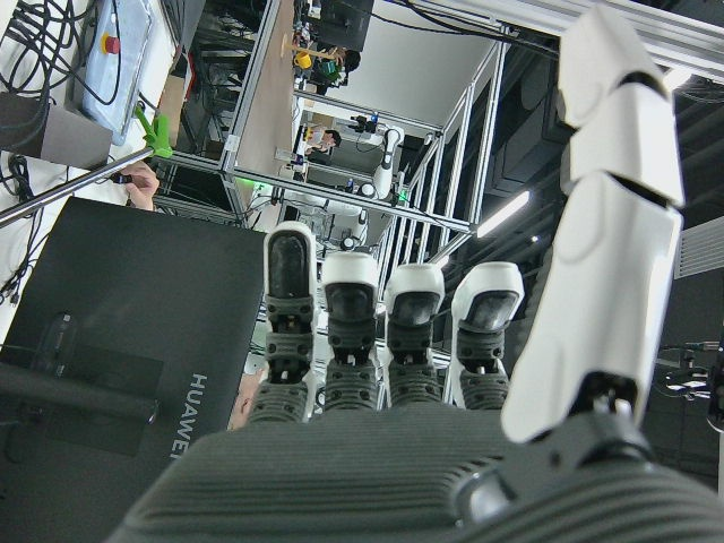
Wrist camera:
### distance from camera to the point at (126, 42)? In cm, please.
99.6 cm

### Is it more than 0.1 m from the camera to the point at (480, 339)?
yep

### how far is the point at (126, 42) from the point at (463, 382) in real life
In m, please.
1.061 m

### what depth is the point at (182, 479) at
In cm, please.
9.7 cm

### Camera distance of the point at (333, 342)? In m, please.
0.206 m

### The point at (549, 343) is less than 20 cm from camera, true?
yep

